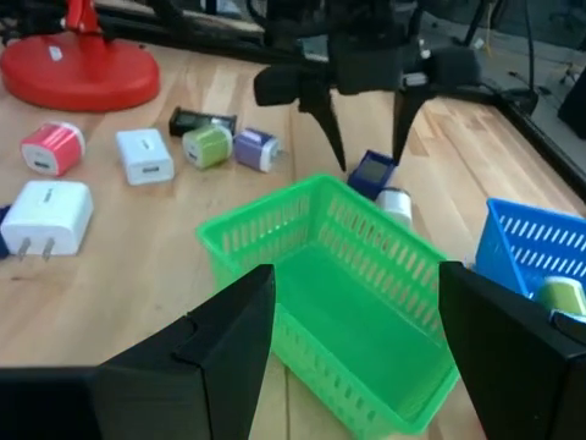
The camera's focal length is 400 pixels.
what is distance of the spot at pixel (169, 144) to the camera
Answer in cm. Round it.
39 cm.

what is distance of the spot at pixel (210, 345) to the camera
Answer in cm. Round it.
7 cm.

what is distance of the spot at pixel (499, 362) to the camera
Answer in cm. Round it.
7 cm.

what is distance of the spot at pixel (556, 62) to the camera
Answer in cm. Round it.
410 cm.

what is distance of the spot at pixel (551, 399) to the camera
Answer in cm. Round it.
6 cm.

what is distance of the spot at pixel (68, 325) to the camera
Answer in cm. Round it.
24 cm.

